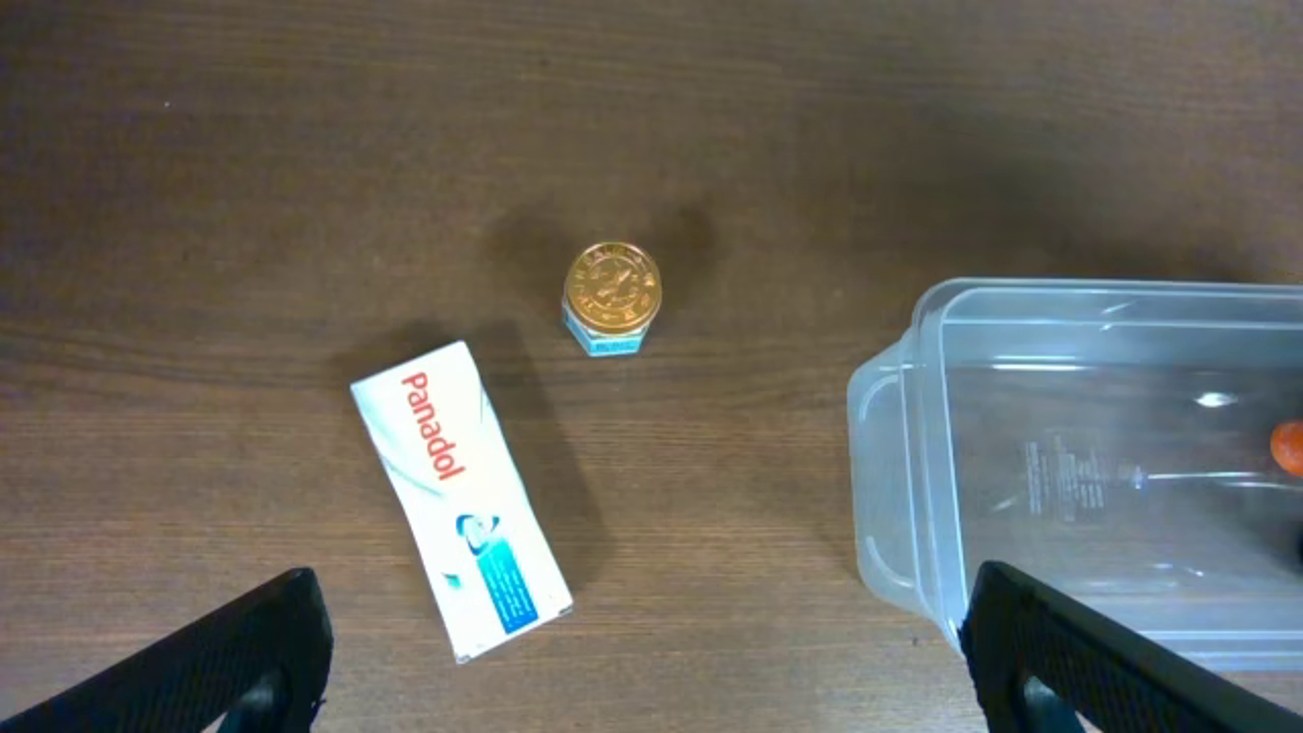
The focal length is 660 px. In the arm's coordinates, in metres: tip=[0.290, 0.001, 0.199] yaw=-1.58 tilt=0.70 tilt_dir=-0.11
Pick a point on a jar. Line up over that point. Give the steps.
Jar: at (613, 296)
Going straight down, the gripper lands at: (611, 552)
Gap right in the picture ~ -0.002 m
Gap up in the picture ~ 0.103 m
Picture right, in the arm's axes = (cos(yaw), sin(yaw)) = (cos(-1.58), sin(-1.58)) = (-0.009, -1.000)
Picture up, in the arm's axes = (-sin(yaw), cos(yaw)) = (1.000, -0.009)
Move = gap right * picture right + gap up * picture up = -0.002 * (-0.009, -1.000) + 0.103 * (1.000, -0.009) = (0.103, 0.001) m
Target = tip + move = (0.290, 0.001) + (0.103, 0.001) = (0.393, 0.002) m
Distance to move = sqrt(0.103**2 + 0.001**2) = 0.103 m
Lined up before the move (within 0.02 m)? 0.103 >= 0.02, so no
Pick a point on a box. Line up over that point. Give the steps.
Box: at (459, 499)
Going straight down, the gripper lands at: (611, 552)
Gap right in the picture ~ -0.062 m
Gap up in the picture ~ 0.020 m
Picture right, in the arm's axes = (cos(yaw), sin(yaw)) = (cos(-1.58), sin(-1.58)) = (-0.009, -1.000)
Picture up, in the arm's axes = (-sin(yaw), cos(yaw)) = (1.000, -0.009)
Move = gap right * picture right + gap up * picture up = -0.062 * (-0.009, -1.000) + 0.020 * (1.000, -0.009) = (0.021, 0.062) m
Target = tip + move = (0.290, 0.001) + (0.021, 0.062) = (0.311, 0.063) m
Distance to move = sqrt(0.021**2 + 0.062**2) = 0.065 m
Lined up before the move (within 0.02 m)? 0.065 >= 0.02, so no
